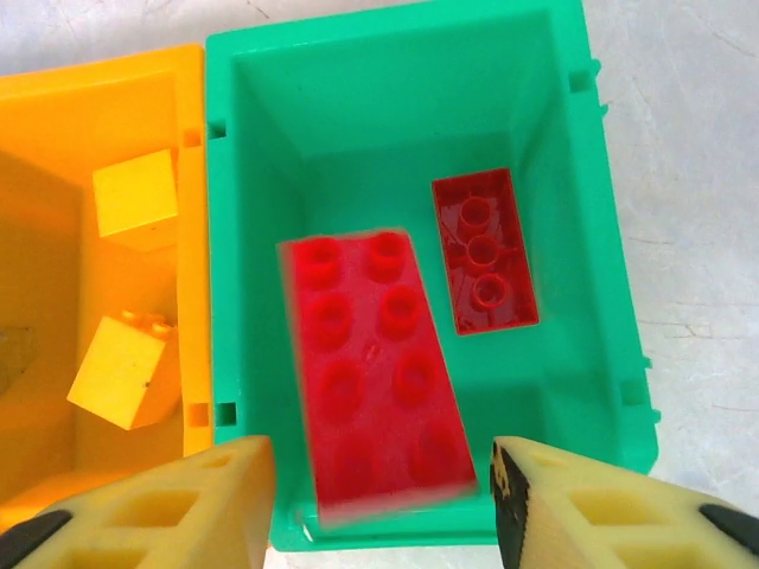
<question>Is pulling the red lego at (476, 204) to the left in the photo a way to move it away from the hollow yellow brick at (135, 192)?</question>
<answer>no</answer>
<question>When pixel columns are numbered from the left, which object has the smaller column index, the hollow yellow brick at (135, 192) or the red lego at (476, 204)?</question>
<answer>the hollow yellow brick</answer>
